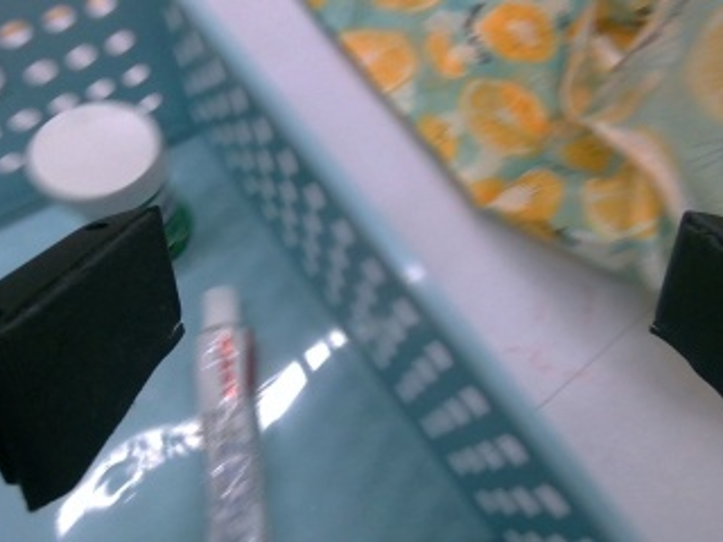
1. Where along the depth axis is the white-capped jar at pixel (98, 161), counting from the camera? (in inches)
~6.5 in
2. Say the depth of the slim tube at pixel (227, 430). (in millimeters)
~164 mm
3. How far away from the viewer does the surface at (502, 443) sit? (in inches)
~4.9 in
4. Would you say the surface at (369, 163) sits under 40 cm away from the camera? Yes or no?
Yes
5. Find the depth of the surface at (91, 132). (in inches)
~6.7 in
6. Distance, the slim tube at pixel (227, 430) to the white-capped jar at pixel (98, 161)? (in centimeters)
~9.9 cm
